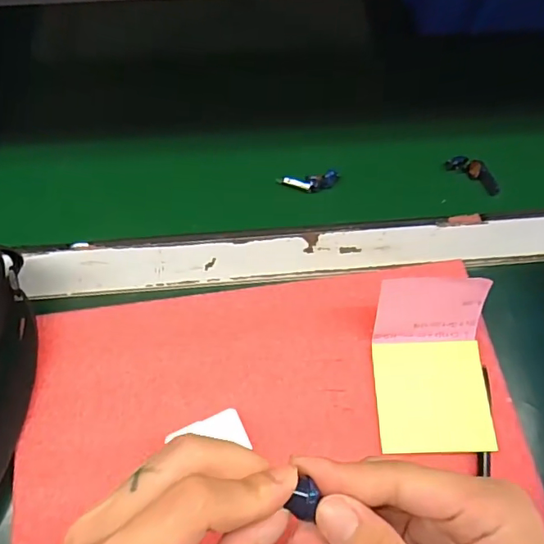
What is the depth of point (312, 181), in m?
0.44
